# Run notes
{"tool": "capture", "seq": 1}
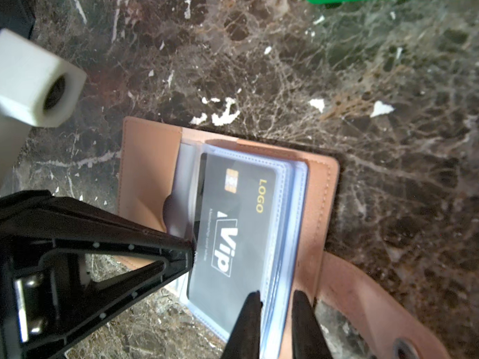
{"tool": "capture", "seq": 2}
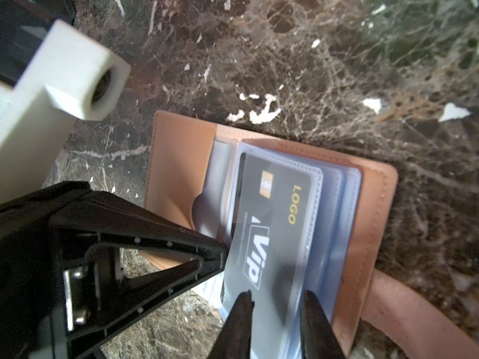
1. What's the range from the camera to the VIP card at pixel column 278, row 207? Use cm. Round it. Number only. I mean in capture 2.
10
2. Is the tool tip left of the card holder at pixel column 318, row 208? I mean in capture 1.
Yes.
